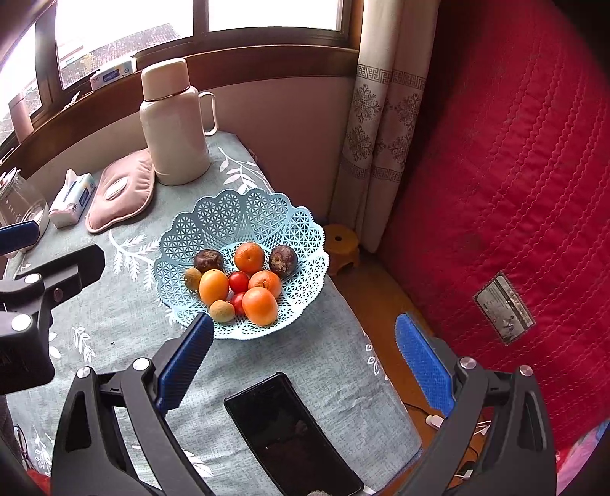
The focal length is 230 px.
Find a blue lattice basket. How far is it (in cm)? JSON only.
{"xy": [223, 221], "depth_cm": 33.2}
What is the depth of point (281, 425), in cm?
18.7
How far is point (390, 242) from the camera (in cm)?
108.8
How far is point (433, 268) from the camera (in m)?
0.880
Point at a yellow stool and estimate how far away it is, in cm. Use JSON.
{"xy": [342, 242], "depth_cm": 110.0}
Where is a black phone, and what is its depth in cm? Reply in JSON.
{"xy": [278, 427], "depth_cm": 18.6}
